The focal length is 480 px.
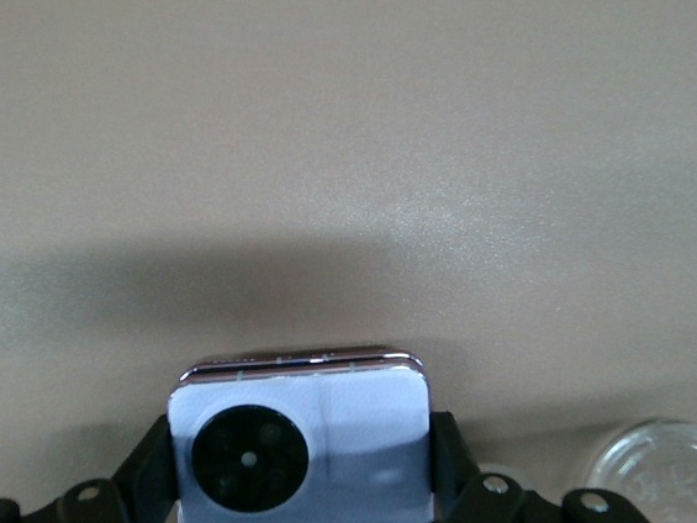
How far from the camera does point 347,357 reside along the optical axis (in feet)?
0.478

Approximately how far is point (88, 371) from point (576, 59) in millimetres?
194

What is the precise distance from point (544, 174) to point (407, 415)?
0.300 ft

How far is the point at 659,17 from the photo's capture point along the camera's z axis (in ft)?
0.532

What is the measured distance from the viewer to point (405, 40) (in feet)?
0.522

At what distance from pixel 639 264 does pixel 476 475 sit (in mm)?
97

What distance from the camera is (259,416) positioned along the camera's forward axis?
13.2 centimetres

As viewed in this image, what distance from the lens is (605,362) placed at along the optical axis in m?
0.163

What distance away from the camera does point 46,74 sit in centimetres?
15.4

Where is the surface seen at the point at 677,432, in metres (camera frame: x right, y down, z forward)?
(0.111, 0.058, 0.163)

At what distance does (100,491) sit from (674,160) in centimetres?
19.7

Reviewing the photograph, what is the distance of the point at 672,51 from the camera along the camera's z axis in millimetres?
163

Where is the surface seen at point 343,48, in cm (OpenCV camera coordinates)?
(-0.2, -7.1, 15.8)

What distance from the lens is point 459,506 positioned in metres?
0.101

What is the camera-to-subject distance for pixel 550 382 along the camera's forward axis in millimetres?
162

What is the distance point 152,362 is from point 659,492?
17.5 centimetres

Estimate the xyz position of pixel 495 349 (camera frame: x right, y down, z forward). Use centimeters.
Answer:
(4.9, 2.9, 16.1)
